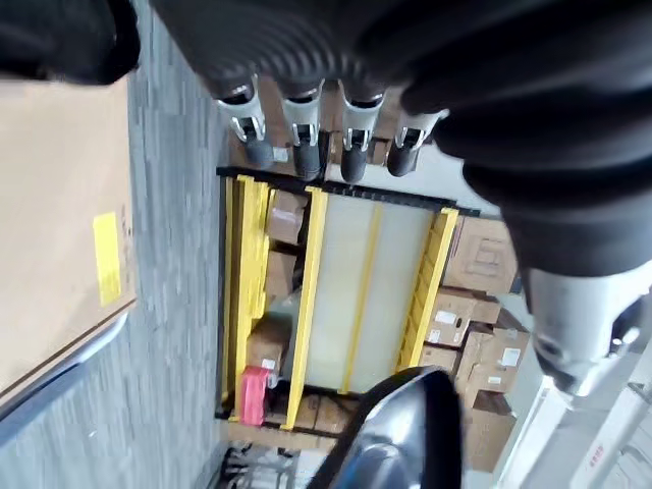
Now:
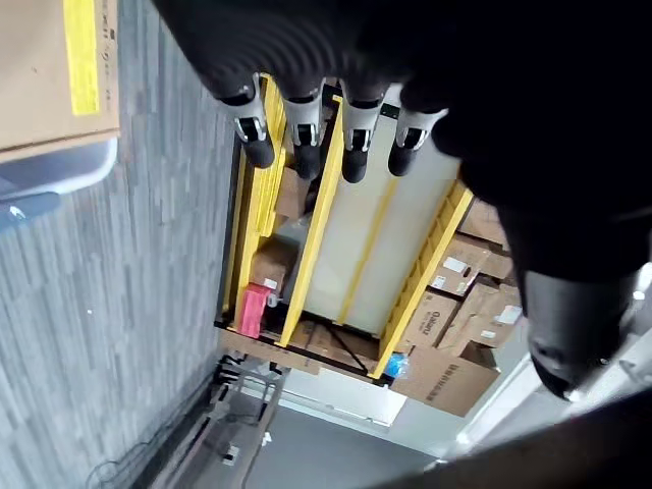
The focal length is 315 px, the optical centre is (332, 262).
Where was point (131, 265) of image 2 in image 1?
[129, 375]
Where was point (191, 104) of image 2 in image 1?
[178, 215]
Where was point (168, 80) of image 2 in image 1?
[157, 201]
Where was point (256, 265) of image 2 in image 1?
[251, 347]
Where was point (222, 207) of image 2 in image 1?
[214, 297]
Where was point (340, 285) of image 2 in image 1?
[339, 352]
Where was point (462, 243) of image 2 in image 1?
[447, 296]
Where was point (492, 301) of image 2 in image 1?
[490, 346]
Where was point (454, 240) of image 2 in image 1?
[440, 294]
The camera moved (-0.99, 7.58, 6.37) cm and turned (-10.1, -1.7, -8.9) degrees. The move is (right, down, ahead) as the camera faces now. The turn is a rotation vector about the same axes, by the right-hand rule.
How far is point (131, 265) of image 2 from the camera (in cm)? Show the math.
Match in image 1: (129, 375)
Lens distortion: small
With the camera's turn undone = (129, 375) rotated by (10.1, 1.7, 8.9) degrees = (139, 285)
Shift in y = 285 - 265 = 20 px
Pixels from centre = 285 - 262 = 23 px
Depth = (focal length · move down - pixels from centre · move ahead) / shift = (315 · 7.58 - 23 · 6.37) / 20 = (2387.7 - 146.51) / 20 = 2241.19 / 20 = 112.1 cm
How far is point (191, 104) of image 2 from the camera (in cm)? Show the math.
Match in image 1: (178, 215)
Lens distortion: small
With the camera's turn undone = (178, 215) rotated by (10.1, 1.7, 8.9) degrees = (196, 133)
Shift in y = 133 - 104 = 29 px
Pixels from centre = 133 - 262 = -129 px
Depth = (focal length · move down - pixels from centre · move ahead) / shift = (315 · 7.58 - (-129) · 6.37) / 29 = (2387.7 - (-821.73)) / 29 = 3209.43 / 29 = 110.7 cm
